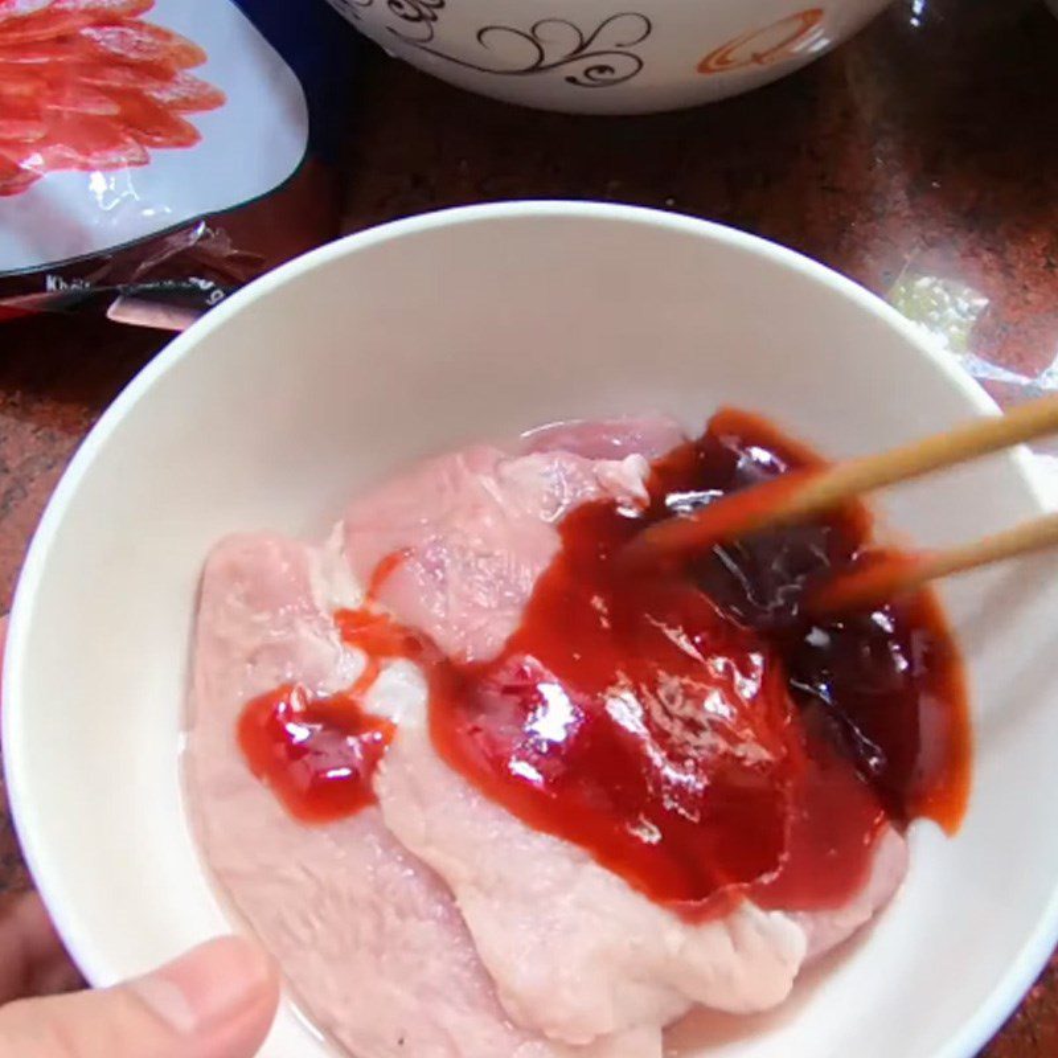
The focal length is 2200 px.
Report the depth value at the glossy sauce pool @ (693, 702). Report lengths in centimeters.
35.6

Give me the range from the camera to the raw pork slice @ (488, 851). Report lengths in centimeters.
35.0

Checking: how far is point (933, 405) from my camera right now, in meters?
0.359

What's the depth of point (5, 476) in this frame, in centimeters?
40.8

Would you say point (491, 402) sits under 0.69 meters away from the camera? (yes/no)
yes

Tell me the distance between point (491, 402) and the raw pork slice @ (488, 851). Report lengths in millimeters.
89

